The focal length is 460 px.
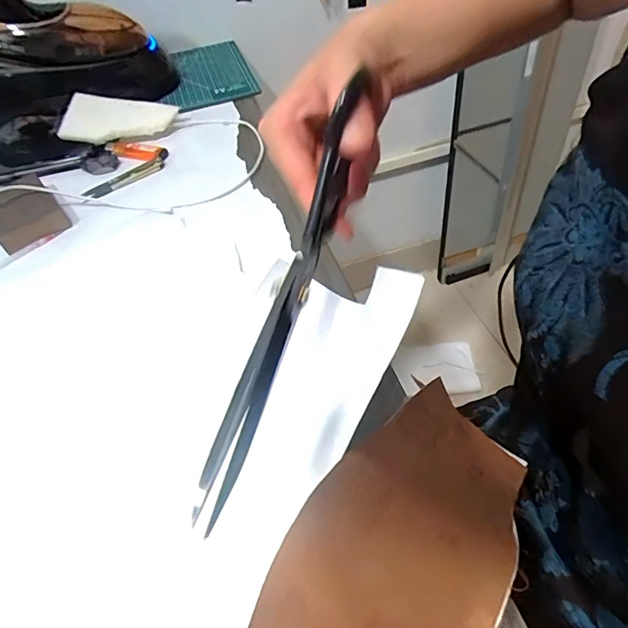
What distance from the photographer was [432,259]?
4.516 feet

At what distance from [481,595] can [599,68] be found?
1234mm

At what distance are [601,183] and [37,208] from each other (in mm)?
530

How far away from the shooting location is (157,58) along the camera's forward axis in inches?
26.30

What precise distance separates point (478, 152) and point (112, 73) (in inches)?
31.50

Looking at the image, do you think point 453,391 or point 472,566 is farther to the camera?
point 453,391

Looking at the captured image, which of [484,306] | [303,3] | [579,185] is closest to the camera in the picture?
[579,185]

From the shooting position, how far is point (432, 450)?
0.981ft

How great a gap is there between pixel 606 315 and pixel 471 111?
93.8cm

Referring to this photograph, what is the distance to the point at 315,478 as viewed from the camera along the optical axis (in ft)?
0.868

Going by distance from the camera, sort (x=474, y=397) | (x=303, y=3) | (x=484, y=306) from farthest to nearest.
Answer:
(x=484, y=306)
(x=474, y=397)
(x=303, y=3)

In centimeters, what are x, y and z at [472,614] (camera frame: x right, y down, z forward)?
(6.2, 11.7, 17.8)

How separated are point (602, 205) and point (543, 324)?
0.065 m

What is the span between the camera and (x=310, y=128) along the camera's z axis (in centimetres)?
28.0

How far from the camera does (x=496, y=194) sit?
114.5 centimetres

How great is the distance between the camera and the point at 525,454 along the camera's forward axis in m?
0.308

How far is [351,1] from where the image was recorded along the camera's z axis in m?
0.822

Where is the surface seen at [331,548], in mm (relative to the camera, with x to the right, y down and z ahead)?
(8, 103, 200)

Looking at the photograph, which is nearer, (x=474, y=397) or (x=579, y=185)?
(x=579, y=185)

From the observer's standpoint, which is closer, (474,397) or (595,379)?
(595,379)

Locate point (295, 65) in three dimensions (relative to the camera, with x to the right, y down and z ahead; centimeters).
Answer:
(-4.1, -55.1, 101.2)

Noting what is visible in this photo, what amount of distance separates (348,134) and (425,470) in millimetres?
190

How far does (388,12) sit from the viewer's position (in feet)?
1.006
